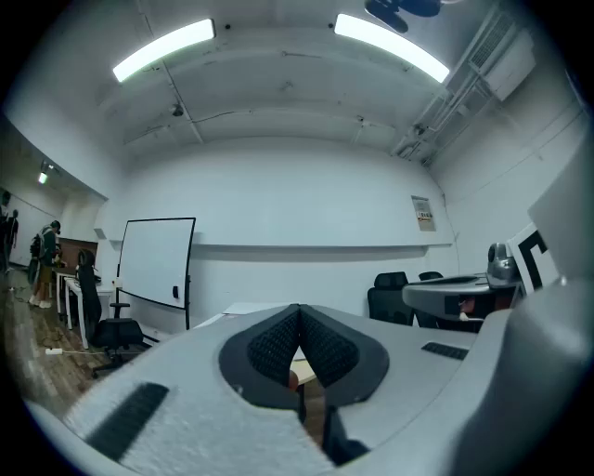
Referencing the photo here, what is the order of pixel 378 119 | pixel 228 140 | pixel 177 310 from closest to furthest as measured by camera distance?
pixel 177 310 → pixel 378 119 → pixel 228 140

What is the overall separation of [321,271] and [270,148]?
1.72 meters

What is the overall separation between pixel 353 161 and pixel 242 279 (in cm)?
208.3

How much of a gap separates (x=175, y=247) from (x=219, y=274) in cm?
53.4

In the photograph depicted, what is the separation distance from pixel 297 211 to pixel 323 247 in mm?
479

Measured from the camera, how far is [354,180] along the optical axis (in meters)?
1.67

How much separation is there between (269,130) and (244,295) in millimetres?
2139

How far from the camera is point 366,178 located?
1.70m

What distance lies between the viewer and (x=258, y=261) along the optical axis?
1.47 meters

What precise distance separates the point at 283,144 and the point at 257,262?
1.61 metres

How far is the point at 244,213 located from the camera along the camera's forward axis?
56.74 inches

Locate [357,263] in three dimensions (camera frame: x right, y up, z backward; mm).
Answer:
(694, -313, -1516)

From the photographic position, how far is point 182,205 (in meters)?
1.41

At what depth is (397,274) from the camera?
3.873 ft

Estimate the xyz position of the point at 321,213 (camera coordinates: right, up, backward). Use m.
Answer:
(0.266, 0.252, -1.504)

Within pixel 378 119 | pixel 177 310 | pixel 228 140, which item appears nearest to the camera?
pixel 177 310

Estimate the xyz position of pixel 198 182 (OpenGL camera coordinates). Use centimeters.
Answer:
(-126.3, 68.5, -150.5)

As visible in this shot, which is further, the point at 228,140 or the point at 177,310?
the point at 228,140

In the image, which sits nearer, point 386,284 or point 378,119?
point 386,284

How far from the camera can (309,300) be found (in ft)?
4.54

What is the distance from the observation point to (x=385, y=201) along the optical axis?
64.36 inches

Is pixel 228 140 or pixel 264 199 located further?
pixel 228 140

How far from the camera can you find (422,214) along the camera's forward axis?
166.7 cm
